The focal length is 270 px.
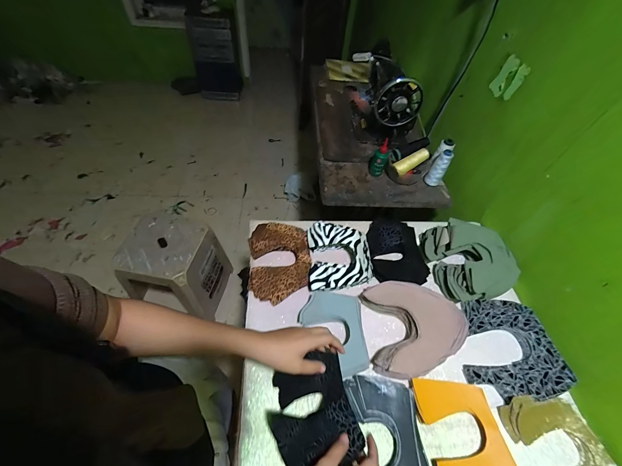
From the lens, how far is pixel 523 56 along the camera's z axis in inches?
23.73

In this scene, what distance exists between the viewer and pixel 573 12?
498 mm

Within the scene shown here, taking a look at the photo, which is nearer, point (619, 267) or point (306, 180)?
point (619, 267)

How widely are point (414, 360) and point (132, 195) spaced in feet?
5.744

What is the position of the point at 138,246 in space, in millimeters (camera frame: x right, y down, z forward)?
(-632, 48, 985)

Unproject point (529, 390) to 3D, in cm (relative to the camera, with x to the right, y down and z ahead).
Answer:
(38.8, 28.0, 47.8)

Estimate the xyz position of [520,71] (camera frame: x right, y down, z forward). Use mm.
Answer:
(474, -364, 606)

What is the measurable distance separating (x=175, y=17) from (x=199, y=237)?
1930mm

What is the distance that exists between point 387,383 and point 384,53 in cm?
93.5

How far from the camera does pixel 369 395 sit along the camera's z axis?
45.7cm

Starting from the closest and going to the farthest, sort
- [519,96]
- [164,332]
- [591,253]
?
[164,332] < [591,253] < [519,96]

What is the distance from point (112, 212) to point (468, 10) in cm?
184.7

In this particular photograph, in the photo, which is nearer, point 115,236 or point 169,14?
point 115,236

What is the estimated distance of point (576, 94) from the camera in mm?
497

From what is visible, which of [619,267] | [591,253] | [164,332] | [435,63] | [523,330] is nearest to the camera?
[164,332]

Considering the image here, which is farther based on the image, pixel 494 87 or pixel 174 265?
pixel 174 265

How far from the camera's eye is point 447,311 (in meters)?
0.527

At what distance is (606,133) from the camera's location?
0.445 meters

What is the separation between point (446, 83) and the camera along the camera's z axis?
89.3 cm

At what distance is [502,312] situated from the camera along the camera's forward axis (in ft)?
1.837

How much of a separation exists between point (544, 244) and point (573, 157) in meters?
0.174

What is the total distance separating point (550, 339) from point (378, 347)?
1.126 feet

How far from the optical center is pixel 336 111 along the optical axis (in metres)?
0.970
